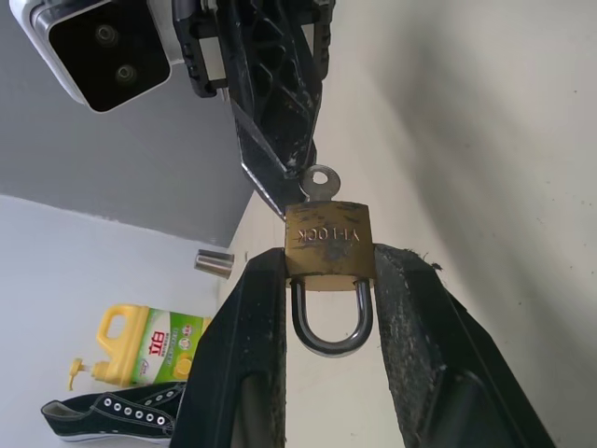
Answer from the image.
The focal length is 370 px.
Operator: the depth at the key located at 319,183? No need to be exact.
Robot: Approximately 4 inches
Operator: Point 441,66 to point 285,155, how far? No need to be exact.
Robot: Approximately 7 inches
Operator: Which lies at the greater depth: the brass padlock located at 326,239 or point 285,43?
Robot: Point 285,43
Operator: Please verify whether the lens is less than 6 inches from point 441,66.
Robot: No
Operator: how far away is point 560,166 from the camera in this shot
No need to be exact.
Robot: Approximately 5 inches
Operator: Work out how far point 575,192 is from the camera's viewpoint. No need to be exact.
Robot: Approximately 5 inches
Operator: Now find how far the brass padlock located at 326,239 is from the key located at 319,183. No need to be exact.
Robot: Approximately 1 inch
